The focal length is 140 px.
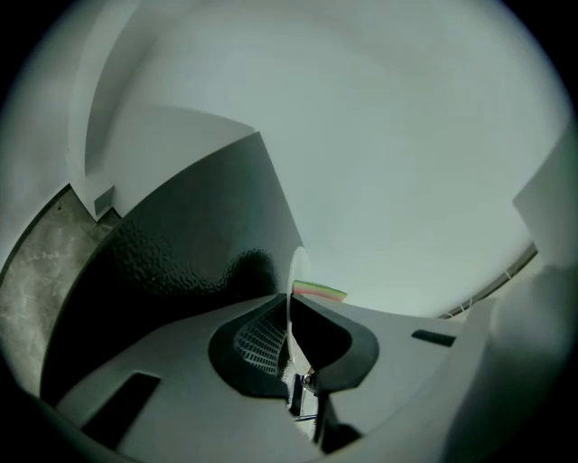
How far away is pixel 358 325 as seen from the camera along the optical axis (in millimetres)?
57

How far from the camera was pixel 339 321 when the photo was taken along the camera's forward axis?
0.063 meters

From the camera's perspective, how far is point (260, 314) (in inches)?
3.04
